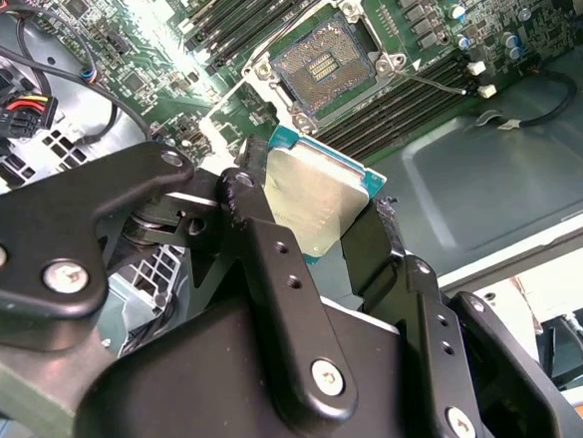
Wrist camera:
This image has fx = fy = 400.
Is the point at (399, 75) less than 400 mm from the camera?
yes

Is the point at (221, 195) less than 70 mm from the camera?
no

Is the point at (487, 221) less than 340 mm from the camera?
yes

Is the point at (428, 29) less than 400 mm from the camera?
yes

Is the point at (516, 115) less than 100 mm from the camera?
no

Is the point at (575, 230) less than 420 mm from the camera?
yes

